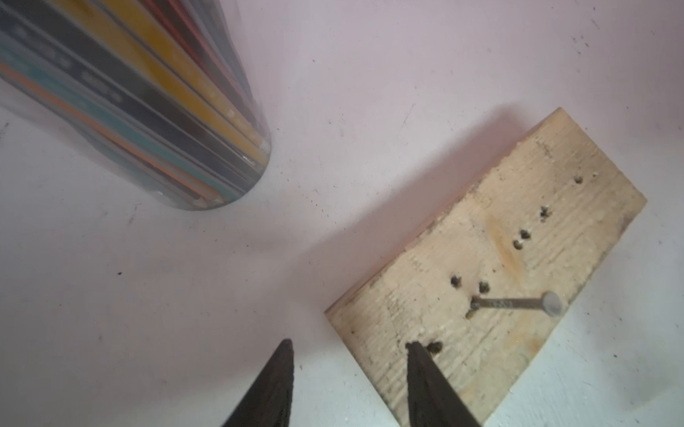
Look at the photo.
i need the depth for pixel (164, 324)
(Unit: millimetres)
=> The depth is 146 millimetres.
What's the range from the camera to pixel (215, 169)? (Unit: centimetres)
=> 13.0 centimetres from the camera.
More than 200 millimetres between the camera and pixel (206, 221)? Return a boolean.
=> false
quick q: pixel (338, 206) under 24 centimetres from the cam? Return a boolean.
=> true
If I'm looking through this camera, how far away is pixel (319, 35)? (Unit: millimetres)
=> I'd say 210 millimetres.
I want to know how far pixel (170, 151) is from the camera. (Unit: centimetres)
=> 10.7 centimetres or so.
